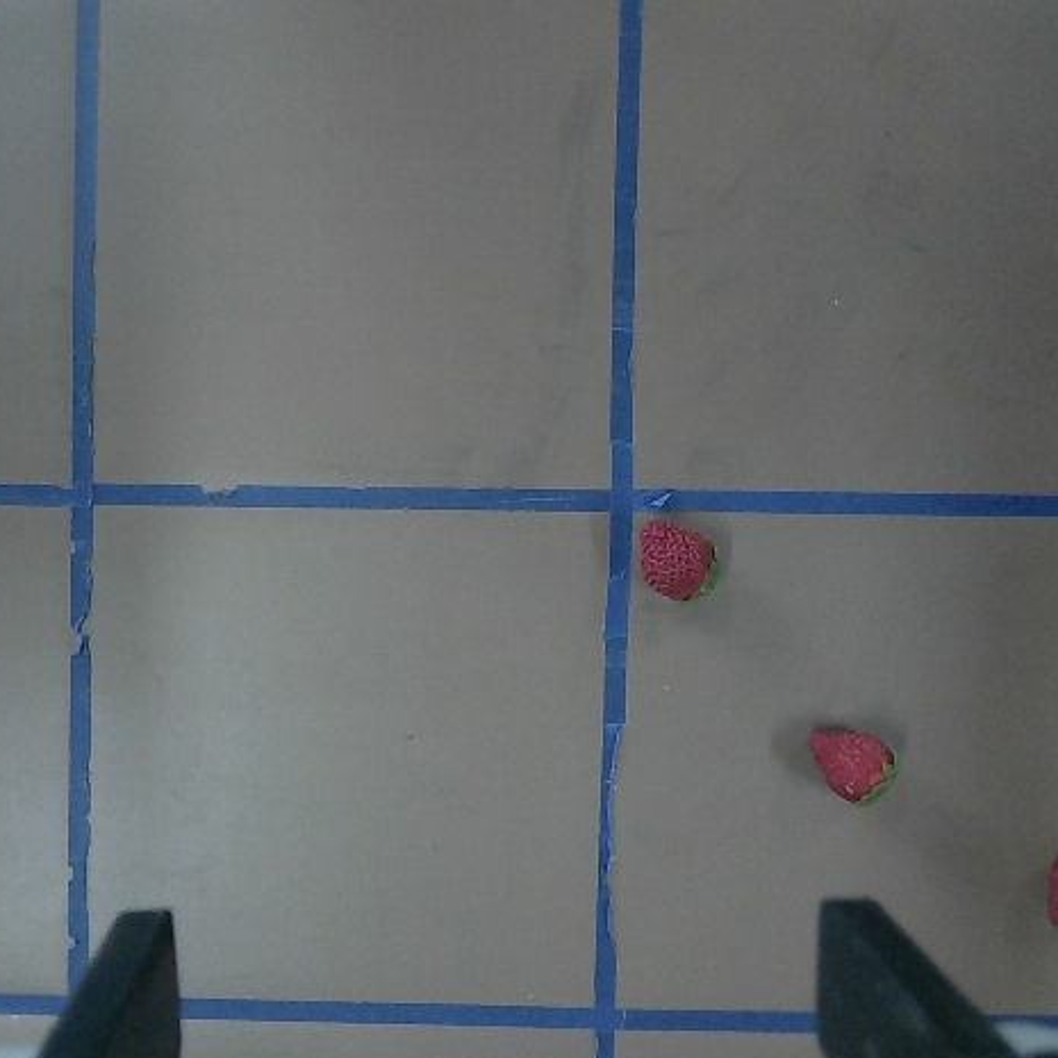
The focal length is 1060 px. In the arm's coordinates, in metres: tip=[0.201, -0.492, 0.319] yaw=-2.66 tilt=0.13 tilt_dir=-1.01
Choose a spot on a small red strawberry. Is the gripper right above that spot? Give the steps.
Small red strawberry: pixel (858, 763)
Spot straight below the gripper: (453, 691)
Offset right in the image ≈ 0.173 m
Offset up in the image ≈ -0.031 m
Image right, in the arm's axes = (cos(yaw), sin(yaw)) = (cos(-2.66), sin(-2.66)) = (-0.886, -0.463)
Image up, in the arm's axes = (-sin(yaw), cos(yaw)) = (0.463, -0.886)
Move = offset right × image right + offset up × image up = 0.173 × (-0.886, -0.463) + (-0.031) × (0.463, -0.886) = (-0.168, -0.053) m
Target = tip + move = (0.201, -0.492) + (-0.168, -0.053) = (0.033, -0.545) m
Distance to move = √((-0.168)² + (-0.053)²) = 0.176 m
Lined up (within 0.02 m)? 0.176 ≥ 0.02, so no
